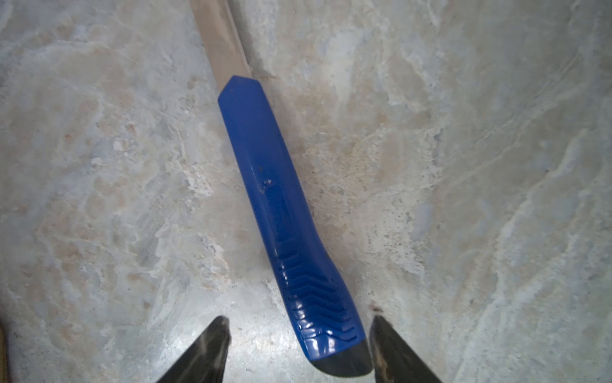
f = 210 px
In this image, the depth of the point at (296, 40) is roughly 11.5 centimetres.
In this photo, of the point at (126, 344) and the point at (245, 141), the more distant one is the point at (126, 344).
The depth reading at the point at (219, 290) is 12.7 centimetres.
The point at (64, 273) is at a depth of 13.1 centimetres.
